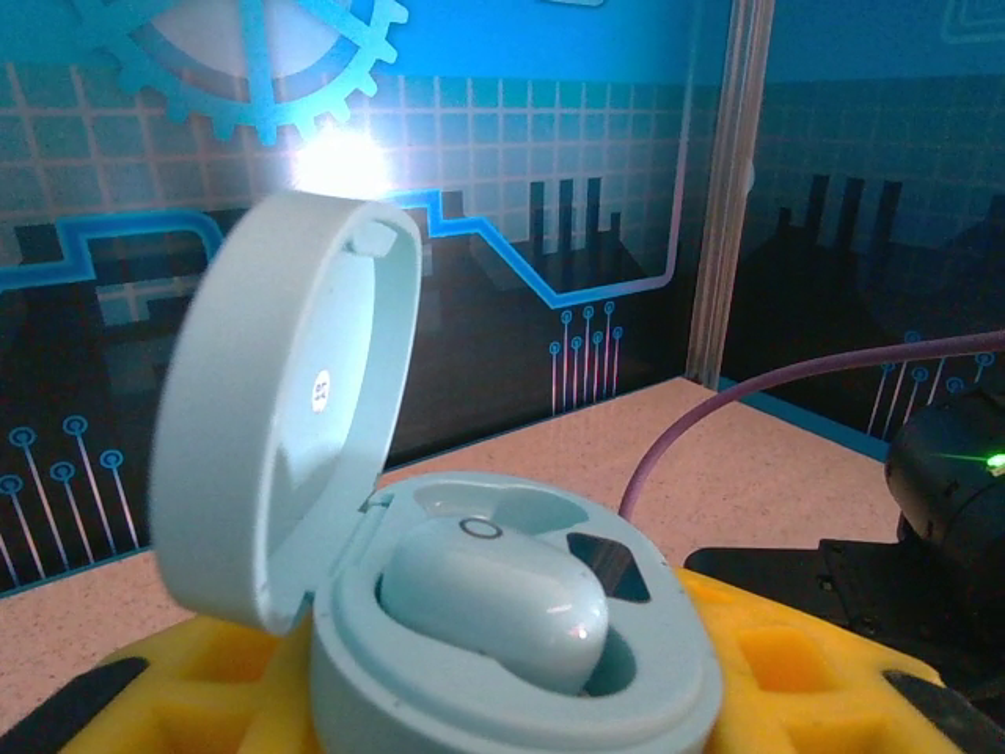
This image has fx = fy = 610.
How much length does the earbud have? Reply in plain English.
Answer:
Lengthwise, the earbud comes in at around 0.022 metres.
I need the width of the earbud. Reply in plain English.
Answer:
To fit around the earbud, the fingers should spread 0.012 metres.
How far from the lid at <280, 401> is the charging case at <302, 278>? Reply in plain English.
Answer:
Straight-line distance, the charging case at <302, 278> to the lid at <280, 401>: 0.010 metres.
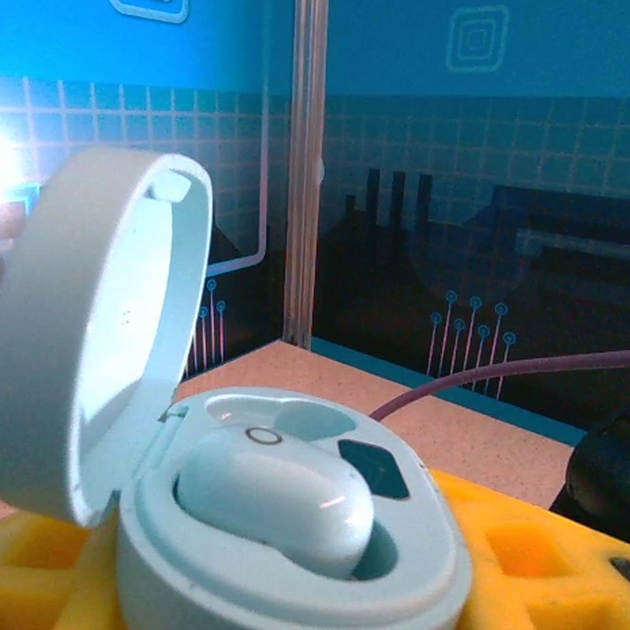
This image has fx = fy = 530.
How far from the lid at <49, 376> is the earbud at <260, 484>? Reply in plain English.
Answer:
Straight-line distance, the earbud at <260, 484> to the lid at <49, 376>: 0.023 metres.
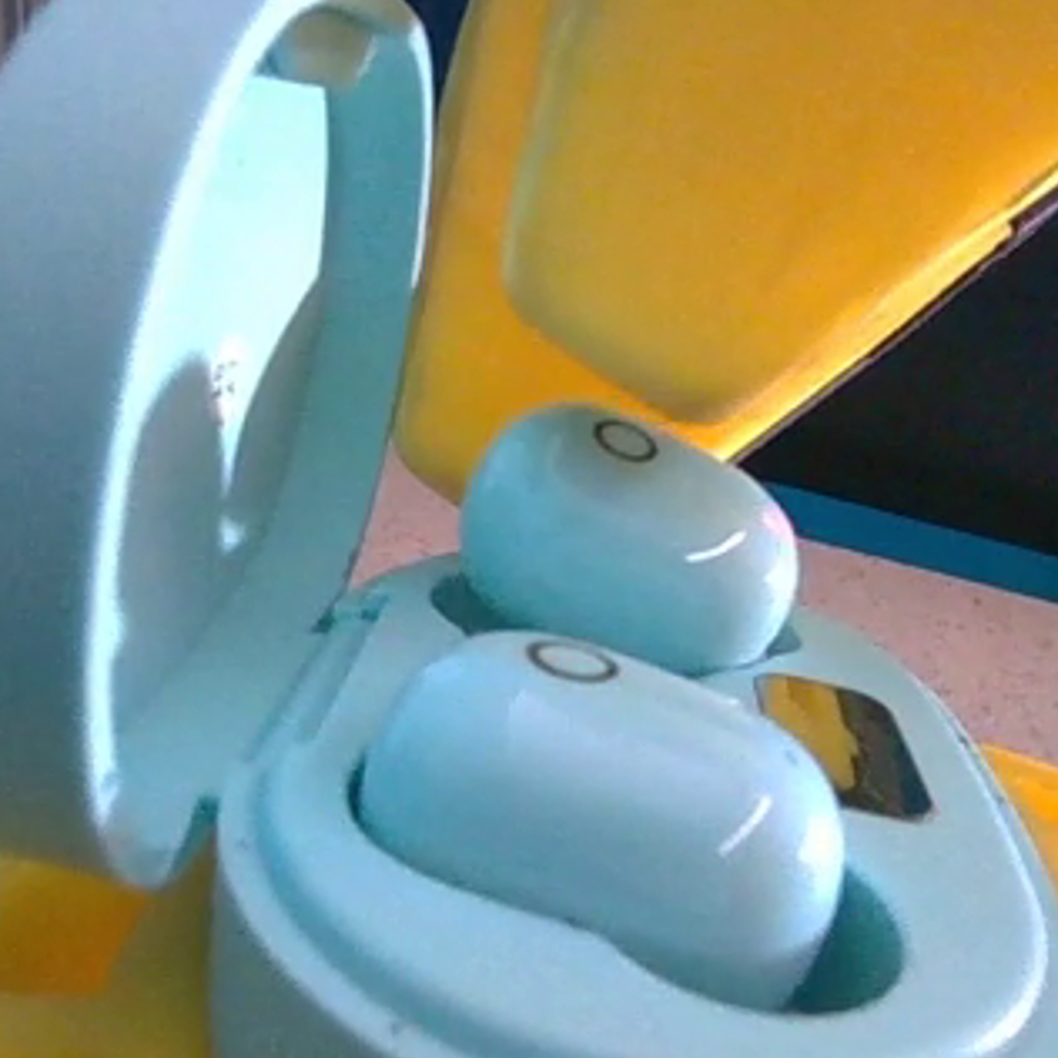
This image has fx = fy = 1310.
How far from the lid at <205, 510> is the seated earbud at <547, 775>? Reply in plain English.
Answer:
Straight-line distance, the seated earbud at <547, 775> to the lid at <205, 510>: 0.031 metres.
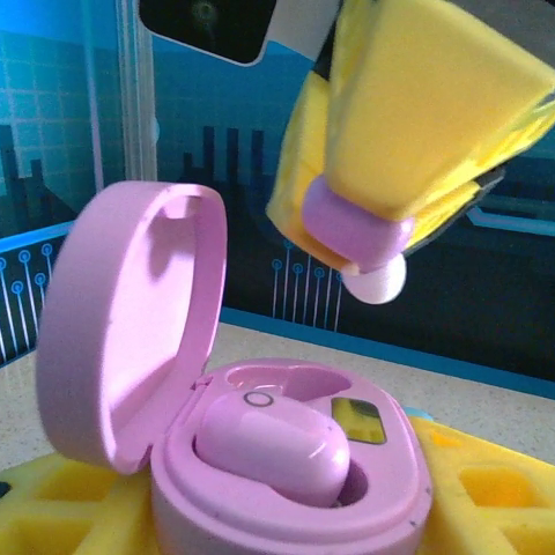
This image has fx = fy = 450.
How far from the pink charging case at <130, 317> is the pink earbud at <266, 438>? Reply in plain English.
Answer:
Straight-line distance, the pink earbud at <266, 438> to the pink charging case at <130, 317>: 0.031 metres.
